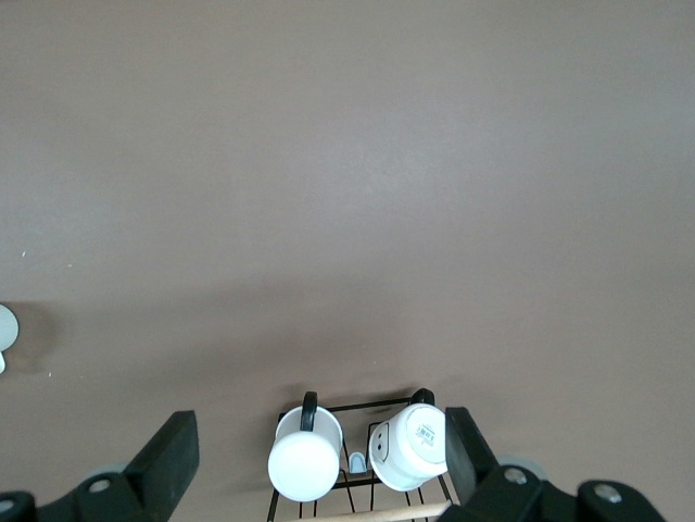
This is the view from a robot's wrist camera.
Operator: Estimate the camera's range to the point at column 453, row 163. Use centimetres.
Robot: 62.3 centimeters
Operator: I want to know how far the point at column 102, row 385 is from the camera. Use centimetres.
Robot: 64.8 centimeters
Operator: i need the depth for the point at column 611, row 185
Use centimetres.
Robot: 63.6 centimeters
